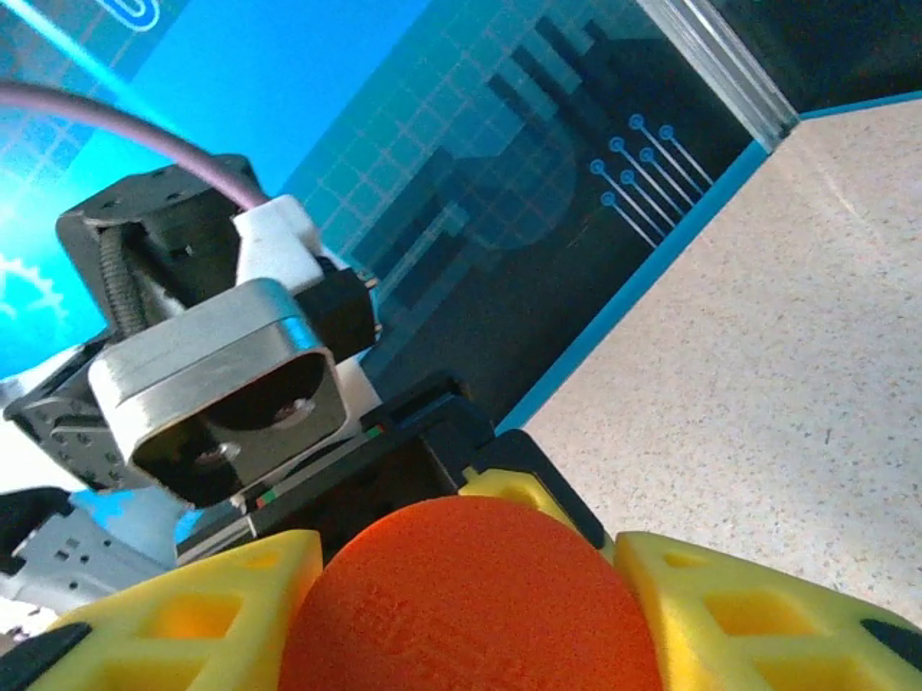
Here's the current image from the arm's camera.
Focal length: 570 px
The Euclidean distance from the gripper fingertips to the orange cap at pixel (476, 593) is 2 cm.
